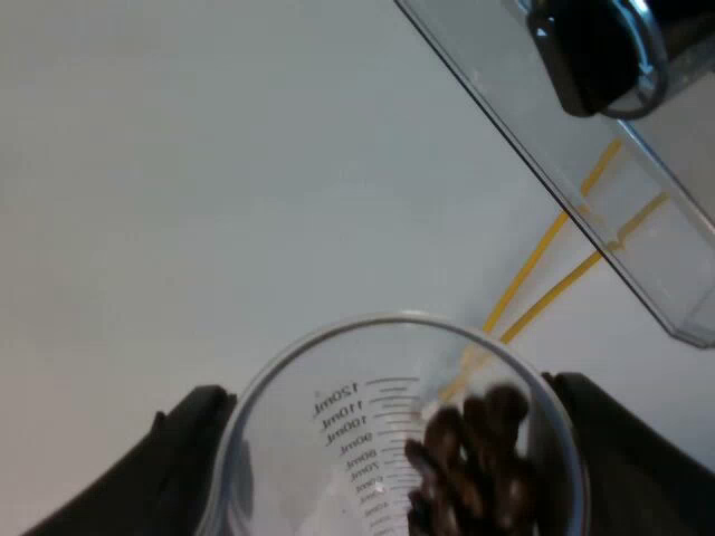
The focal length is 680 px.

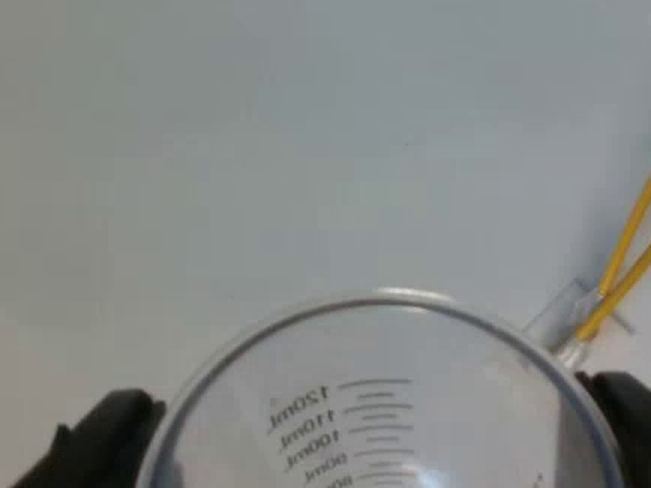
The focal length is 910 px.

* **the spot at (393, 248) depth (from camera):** 92.1 cm
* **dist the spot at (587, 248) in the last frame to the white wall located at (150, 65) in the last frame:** 47.8 cm
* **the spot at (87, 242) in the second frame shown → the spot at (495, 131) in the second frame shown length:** 43.2 cm
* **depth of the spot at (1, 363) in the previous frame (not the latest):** 91.5 cm
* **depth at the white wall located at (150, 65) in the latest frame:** 94.0 cm
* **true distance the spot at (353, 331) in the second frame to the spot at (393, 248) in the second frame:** 80.9 cm
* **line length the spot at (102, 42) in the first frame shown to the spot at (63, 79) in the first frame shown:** 7.3 cm
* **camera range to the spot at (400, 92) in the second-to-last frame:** 94.3 cm
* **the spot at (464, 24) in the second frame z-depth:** 91.6 cm
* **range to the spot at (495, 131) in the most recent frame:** 90.9 cm
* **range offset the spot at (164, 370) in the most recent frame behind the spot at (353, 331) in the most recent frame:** 83.2 cm
